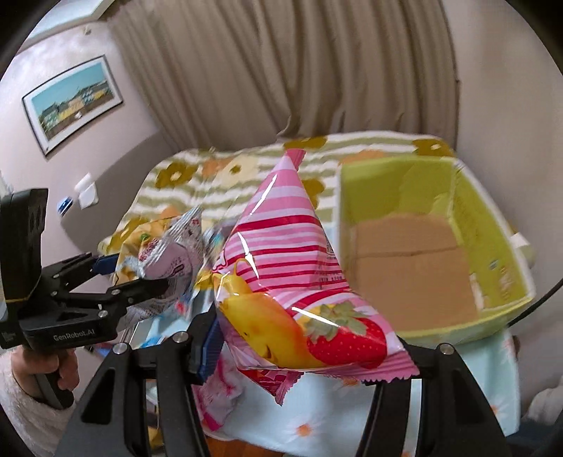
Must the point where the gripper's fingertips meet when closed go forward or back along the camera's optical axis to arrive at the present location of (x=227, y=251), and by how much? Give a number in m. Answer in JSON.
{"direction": "back", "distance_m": 0.036}

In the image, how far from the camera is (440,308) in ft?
0.81

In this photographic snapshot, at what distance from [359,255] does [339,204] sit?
0.11 meters

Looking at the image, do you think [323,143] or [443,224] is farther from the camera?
[323,143]

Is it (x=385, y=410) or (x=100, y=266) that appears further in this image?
(x=100, y=266)

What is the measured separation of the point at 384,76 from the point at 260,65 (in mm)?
760

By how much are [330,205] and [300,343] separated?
0.74m

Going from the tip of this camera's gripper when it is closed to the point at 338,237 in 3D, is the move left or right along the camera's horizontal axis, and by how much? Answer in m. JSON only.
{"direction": "right", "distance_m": 0.067}

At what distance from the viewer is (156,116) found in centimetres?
131.1

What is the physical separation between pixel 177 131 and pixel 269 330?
1.89 m

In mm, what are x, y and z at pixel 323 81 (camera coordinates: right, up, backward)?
(239, 943, -1014)

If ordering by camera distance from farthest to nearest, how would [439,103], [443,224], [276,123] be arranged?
[276,123]
[439,103]
[443,224]

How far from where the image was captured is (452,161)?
29.5 centimetres

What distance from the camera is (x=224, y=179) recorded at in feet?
3.74

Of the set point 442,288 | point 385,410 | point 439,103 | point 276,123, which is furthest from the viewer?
point 276,123

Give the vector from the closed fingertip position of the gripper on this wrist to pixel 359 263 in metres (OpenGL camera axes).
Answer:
(0.126, -0.002, -0.218)

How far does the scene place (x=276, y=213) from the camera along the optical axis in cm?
9.1

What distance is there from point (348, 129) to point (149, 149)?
143.4 centimetres

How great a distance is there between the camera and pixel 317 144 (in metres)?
1.12

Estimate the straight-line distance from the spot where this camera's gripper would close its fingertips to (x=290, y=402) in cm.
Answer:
21.0

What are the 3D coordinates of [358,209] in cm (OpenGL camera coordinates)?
(14.4, 6.0, -39.7)

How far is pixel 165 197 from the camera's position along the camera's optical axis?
109.7cm

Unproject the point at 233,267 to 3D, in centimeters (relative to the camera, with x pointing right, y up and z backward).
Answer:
(-2.0, -1.1, -8.8)

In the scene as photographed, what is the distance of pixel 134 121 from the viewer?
117.9 centimetres

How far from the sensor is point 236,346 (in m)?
0.09

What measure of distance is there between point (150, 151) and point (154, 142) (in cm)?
9.6

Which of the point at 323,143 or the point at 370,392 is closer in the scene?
the point at 370,392
